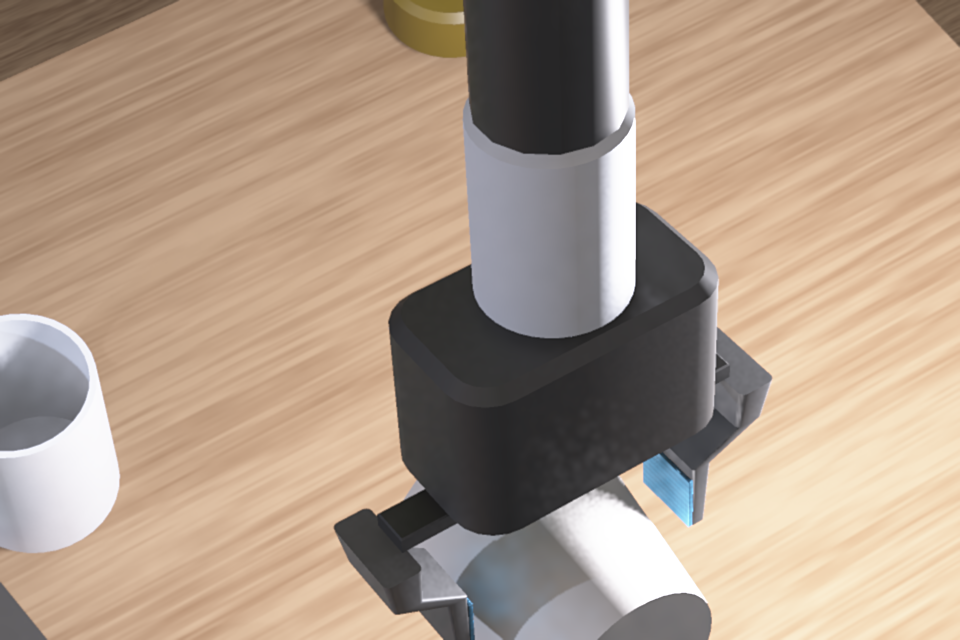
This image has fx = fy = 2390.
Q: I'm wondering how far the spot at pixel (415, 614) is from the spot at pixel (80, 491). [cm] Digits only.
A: 15.8
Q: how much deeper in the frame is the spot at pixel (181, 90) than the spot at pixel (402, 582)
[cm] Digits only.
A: 55.7
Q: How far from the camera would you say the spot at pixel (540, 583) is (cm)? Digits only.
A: 70.9
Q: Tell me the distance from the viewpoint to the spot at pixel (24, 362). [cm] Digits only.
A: 107.3
